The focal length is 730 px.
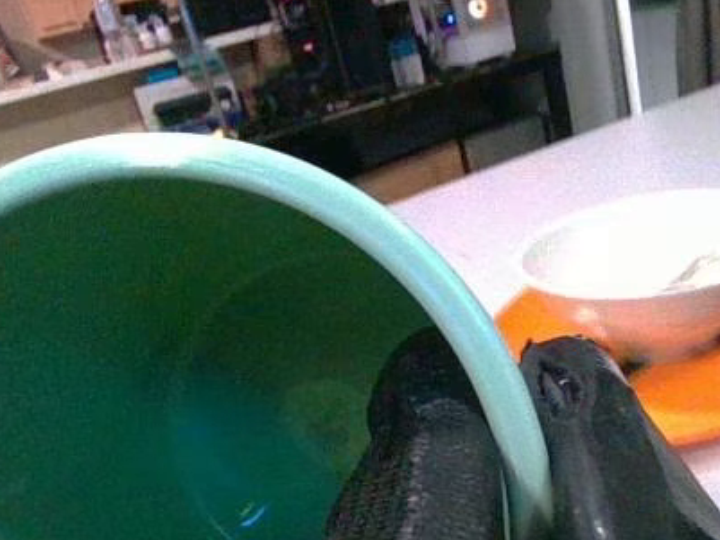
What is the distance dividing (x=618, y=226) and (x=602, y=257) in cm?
2.5

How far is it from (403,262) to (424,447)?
0.017 meters

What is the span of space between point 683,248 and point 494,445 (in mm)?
411

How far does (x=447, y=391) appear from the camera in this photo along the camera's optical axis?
70 millimetres

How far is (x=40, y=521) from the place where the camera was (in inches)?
4.37

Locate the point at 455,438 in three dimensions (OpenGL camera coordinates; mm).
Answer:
(9, -15, -64)

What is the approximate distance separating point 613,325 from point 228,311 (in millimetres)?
285

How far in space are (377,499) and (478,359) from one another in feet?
0.052

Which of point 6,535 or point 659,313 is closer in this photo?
point 6,535

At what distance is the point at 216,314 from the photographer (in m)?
0.131

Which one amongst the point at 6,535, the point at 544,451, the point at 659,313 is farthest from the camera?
the point at 659,313

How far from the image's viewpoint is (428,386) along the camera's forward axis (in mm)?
70

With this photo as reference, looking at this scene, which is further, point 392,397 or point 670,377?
point 670,377

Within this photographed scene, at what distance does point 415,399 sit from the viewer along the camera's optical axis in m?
0.069

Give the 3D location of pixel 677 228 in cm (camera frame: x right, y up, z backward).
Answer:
(19.7, 2.6, -43.9)

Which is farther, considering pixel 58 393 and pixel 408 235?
pixel 58 393

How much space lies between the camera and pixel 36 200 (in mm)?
74

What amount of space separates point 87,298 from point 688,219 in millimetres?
411

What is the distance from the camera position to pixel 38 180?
0.239 feet

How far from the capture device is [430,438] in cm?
6.4

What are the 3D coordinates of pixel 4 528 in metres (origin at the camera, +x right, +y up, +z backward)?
(-0.049, -0.036, -0.106)

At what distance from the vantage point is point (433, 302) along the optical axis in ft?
0.226

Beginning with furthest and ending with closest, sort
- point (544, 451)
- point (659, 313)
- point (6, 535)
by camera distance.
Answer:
point (659, 313), point (6, 535), point (544, 451)
